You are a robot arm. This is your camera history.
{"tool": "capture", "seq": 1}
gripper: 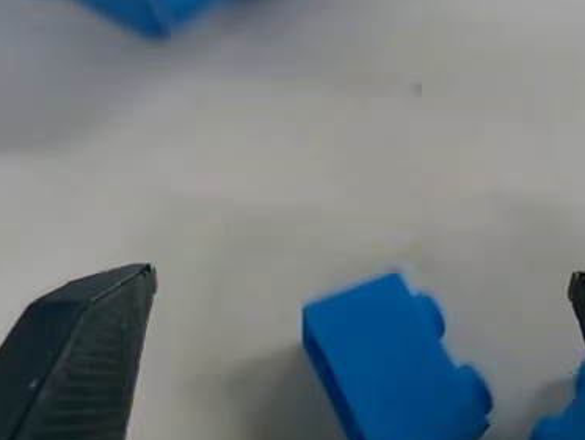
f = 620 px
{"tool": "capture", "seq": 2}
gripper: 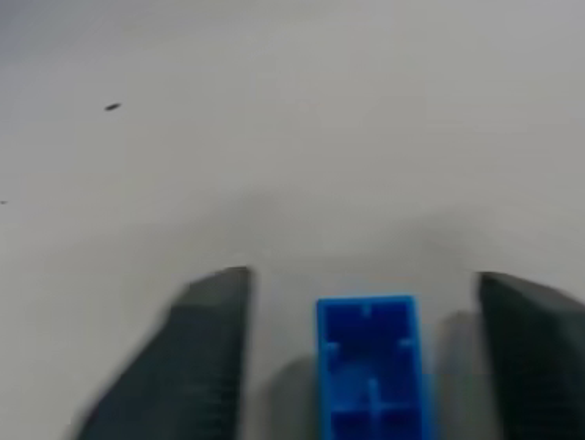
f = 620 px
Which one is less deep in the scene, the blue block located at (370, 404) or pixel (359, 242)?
The blue block located at (370, 404).
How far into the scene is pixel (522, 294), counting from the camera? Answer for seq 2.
8.9 centimetres.
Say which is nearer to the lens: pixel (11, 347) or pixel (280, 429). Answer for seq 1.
Pixel (11, 347).
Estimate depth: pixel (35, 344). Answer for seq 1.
6.9 centimetres.
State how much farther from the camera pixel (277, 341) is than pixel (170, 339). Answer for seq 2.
3.2 centimetres.
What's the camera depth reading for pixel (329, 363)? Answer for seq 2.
9.8 centimetres.
